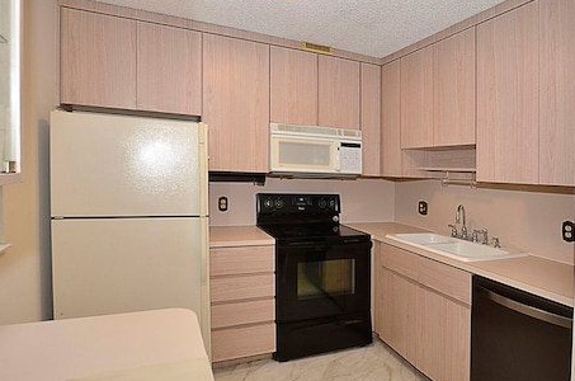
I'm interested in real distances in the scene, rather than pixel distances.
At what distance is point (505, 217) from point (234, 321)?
1.97 meters

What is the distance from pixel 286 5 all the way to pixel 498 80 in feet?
4.28

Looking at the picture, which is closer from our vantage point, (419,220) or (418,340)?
(418,340)

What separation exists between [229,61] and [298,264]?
1509mm

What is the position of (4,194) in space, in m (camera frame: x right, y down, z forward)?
(-1.12, 0.02, 1.67)

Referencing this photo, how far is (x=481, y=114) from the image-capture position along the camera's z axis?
2.22 meters

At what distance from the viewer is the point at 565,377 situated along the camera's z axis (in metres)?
1.46

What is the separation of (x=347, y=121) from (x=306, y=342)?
173 centimetres

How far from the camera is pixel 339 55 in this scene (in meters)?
3.10

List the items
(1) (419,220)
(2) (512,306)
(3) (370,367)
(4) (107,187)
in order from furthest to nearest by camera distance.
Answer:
(1) (419,220), (3) (370,367), (4) (107,187), (2) (512,306)

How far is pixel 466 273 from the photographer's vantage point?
2.01 m

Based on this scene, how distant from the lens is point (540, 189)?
2226mm

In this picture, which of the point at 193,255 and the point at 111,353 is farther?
the point at 193,255

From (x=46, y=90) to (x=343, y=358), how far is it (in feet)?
8.23

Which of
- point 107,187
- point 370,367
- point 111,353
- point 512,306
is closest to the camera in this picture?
point 111,353

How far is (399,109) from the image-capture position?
301 cm

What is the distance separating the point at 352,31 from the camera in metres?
2.66

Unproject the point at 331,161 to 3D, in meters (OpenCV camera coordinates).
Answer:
(0.36, -0.22, 3.03)

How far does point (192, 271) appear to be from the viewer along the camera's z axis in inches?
91.2

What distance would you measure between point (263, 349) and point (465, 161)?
1990 millimetres

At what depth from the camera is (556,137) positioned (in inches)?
68.7

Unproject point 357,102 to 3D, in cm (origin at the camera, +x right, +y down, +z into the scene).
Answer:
(58, -72, 317)

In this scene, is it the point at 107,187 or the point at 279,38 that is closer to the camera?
the point at 107,187
